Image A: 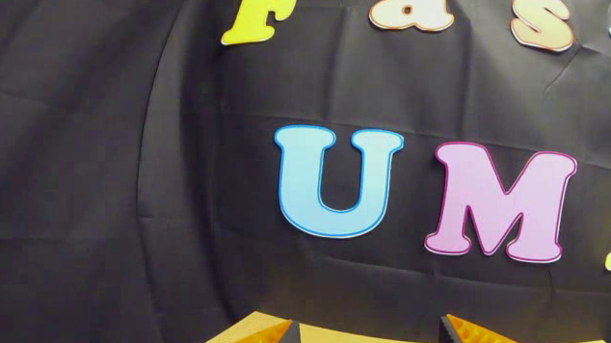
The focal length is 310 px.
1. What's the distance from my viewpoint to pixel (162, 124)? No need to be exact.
95 cm
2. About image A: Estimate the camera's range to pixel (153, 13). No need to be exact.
90 cm
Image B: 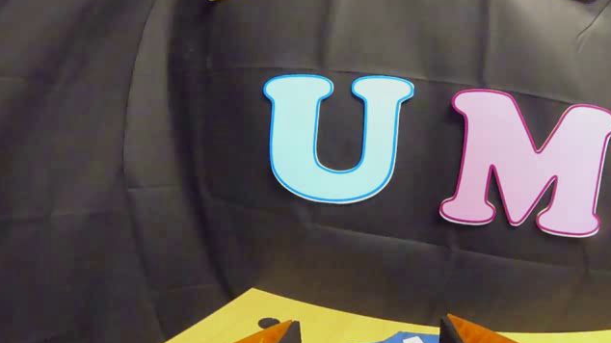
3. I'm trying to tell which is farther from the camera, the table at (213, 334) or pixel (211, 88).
pixel (211, 88)
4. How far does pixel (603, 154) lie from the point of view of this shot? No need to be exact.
42 cm
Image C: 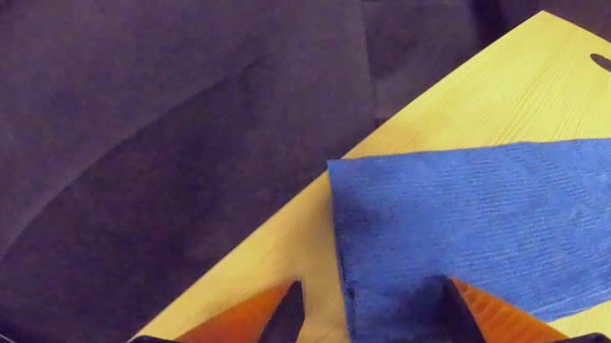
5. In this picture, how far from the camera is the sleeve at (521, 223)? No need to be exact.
15 cm
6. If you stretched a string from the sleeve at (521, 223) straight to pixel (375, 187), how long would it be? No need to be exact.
9 cm
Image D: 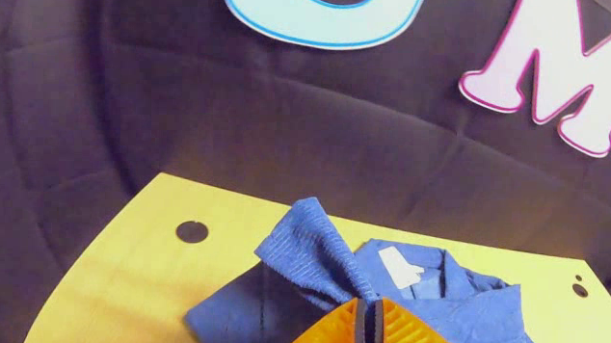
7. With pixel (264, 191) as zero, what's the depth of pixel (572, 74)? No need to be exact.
-23 cm
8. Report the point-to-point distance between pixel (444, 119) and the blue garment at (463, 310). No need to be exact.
32 cm
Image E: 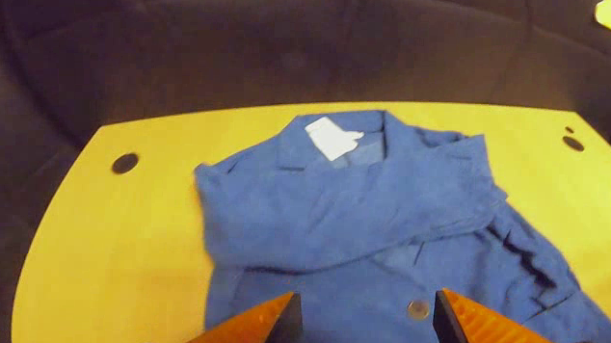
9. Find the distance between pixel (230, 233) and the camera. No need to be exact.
32 cm
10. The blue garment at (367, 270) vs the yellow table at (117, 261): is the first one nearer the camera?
yes
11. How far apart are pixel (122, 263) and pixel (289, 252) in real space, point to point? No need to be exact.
23 cm
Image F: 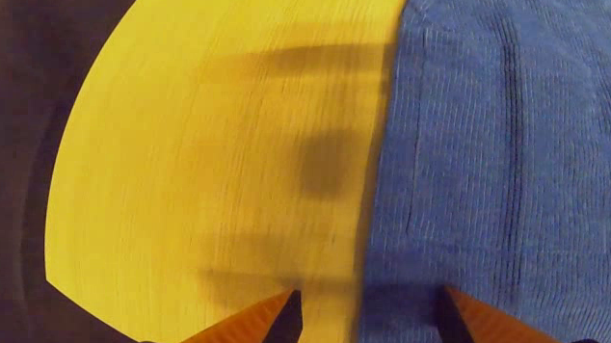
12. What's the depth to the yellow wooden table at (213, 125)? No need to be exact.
22 cm
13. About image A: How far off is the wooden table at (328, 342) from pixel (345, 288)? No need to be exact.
19 cm
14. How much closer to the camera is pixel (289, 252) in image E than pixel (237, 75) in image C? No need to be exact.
25 cm
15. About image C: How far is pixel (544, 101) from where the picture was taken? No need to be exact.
22 cm
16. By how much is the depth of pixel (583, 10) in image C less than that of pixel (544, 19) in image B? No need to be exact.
18 cm
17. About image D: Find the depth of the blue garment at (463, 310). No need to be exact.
36 cm
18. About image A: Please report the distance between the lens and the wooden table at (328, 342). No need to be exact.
75 cm
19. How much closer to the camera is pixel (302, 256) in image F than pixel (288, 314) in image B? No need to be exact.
55 cm
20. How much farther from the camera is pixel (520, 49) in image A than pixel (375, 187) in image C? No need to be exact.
45 cm
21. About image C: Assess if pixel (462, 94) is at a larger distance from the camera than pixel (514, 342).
yes
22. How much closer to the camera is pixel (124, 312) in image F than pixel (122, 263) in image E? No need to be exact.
12 cm
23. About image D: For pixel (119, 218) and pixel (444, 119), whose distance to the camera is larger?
pixel (119, 218)
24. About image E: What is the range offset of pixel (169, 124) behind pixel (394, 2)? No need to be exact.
17 cm
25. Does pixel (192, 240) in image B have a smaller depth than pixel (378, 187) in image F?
no
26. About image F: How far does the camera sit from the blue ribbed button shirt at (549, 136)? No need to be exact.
14 cm
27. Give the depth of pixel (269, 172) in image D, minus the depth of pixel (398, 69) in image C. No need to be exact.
-15 cm
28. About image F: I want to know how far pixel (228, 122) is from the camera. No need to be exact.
22 cm
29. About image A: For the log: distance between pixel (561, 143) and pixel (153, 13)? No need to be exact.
140 cm
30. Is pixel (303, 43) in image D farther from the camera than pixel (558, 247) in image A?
no
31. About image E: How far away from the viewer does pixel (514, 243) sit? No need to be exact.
26 cm
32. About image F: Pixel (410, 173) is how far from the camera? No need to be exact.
16 cm
